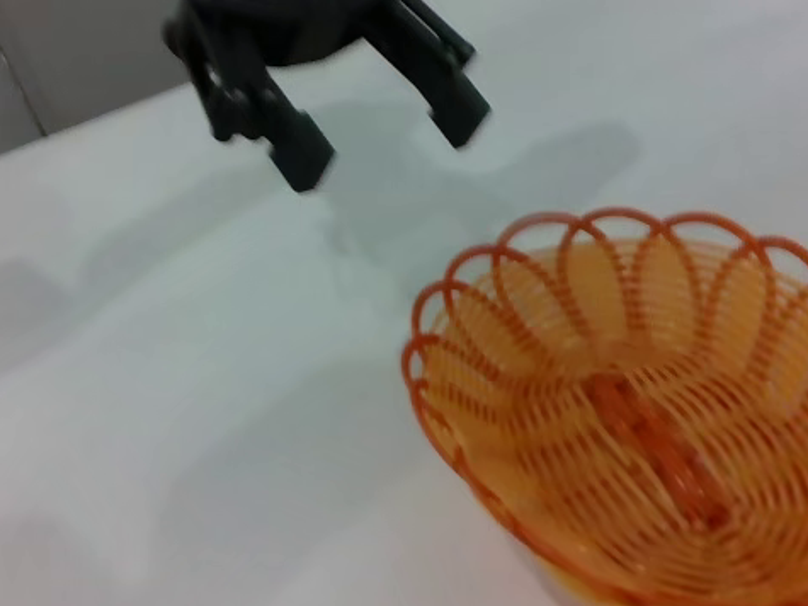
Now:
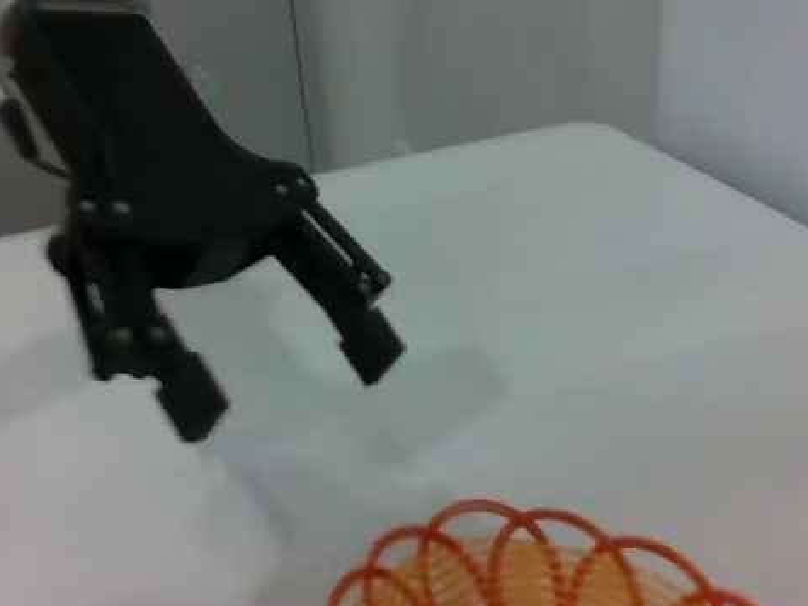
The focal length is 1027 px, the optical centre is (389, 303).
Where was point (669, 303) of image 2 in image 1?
[729, 47]
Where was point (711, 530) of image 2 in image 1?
[778, 230]
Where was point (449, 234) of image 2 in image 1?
[507, 28]
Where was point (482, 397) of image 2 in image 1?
[551, 162]
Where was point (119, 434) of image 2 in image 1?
[226, 250]
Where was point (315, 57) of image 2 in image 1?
out of view
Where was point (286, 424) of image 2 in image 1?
[372, 216]
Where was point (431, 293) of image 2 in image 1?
[494, 84]
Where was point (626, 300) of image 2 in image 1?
[686, 53]
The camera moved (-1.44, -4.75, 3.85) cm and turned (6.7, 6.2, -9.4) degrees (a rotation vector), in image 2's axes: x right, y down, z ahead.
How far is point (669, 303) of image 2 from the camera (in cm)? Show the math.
Match in image 1: (729, 47)
Lens distortion: small
With the camera's turn undone = (729, 47) rotated by (-6.7, -6.2, 9.4) degrees = (630, 224)
Disparity in y = 224 - 303 = -79 px
Pixels from centre = 224 - 303 = -79 px
Depth = (focal length × move down - pixels from centre × move ahead) / disparity = (1027 × (-4.75) - (-79) × 3.85) / (-79) = (-4878.25 - (-304.15)) / (-79) = -4574.1 / (-79) = 57.9 cm
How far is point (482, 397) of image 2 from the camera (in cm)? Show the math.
Match in image 1: (551, 162)
Lens distortion: small
With the camera's turn undone = (551, 162) rotated by (-6.7, -6.2, 9.4) degrees = (449, 302)
Disparity in y = 302 - 397 = -95 px
Pixels from centre = 302 - 303 = -1 px
Depth = (focal length × move down - pixels from centre × move ahead) / disparity = (1027 × (-4.75) - (-1) × 3.85) / (-95) = (-4878.25 - (-3.85)) / (-95) = -4874.4 / (-95) = 51.3 cm
